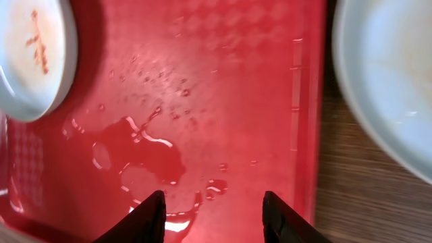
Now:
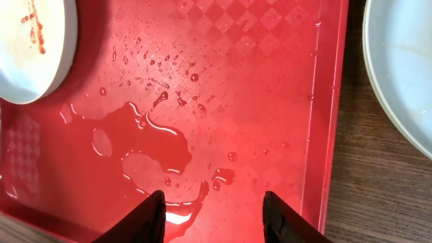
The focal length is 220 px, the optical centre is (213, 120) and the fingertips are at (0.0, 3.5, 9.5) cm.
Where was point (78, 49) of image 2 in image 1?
[78, 69]
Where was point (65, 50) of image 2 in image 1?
[65, 69]
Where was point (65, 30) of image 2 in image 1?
[65, 50]
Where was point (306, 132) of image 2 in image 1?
[291, 143]
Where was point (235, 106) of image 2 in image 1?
[225, 119]
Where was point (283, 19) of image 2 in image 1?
[265, 37]
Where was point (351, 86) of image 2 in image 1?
[332, 97]
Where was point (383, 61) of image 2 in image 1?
[359, 74]
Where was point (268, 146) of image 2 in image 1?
[257, 157]
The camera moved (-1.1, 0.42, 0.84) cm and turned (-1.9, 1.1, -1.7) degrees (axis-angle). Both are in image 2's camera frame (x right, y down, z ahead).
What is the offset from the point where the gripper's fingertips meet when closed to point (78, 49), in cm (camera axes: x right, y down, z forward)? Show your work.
In image 1: (78, 69)
Lens distortion: small
With the camera's turn undone = (78, 69) rotated by (1.9, -1.1, 1.7) degrees = (73, 56)
Disparity in y = 56 − 49 = 7 px, too small to triangulate
Depth by eye ≈ 23.1 cm
Right of the camera ≈ -14.5 cm
Down from the camera ≈ -7.5 cm
Offset = (right, down, depth) − fingertips = (-14.5, -7.5, 23.1) − (0.0, 3.5, 9.5) = (-14.5, -11.0, 13.6) cm
Between the fingers? no
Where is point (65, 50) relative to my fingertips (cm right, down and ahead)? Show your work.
In image 1: (65, 69)
Lens distortion: small
With the camera's turn undone = (65, 69) rotated by (1.9, -1.1, 1.7) degrees = (59, 56)
Disparity in x = 59 − 65 = -6 px, too small to triangulate
Depth by eye ≈ 21.9 cm
Right of the camera ≈ -15.0 cm
Down from the camera ≈ -7.1 cm
Offset = (right, down, depth) − fingertips = (-15.0, -7.1, 21.9) − (0.0, 3.5, 9.5) = (-15.0, -10.6, 12.4) cm
Between the fingers? no
